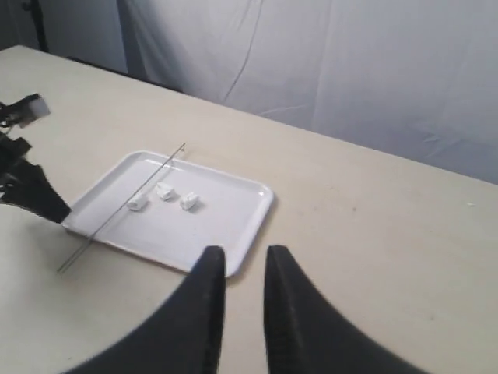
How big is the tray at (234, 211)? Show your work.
Real size ≈ 25.7 cm
Edge pixels: (91, 188), (254, 237)
Size in pixels = √((254 − 91)² + (237 − 188)²) = 170 px
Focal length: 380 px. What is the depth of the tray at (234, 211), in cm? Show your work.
Distance = focal length × real size ÷ size in pixels = 380 × 25.7 ÷ 170 = 57.4 cm
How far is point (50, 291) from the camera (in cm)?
44.7
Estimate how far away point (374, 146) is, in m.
0.828
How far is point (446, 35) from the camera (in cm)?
64.7
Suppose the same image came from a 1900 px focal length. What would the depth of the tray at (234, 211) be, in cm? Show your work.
Distance = focal length × real size ÷ size in pixels = 1900 × 25.7 ÷ 170 = 287.2 cm
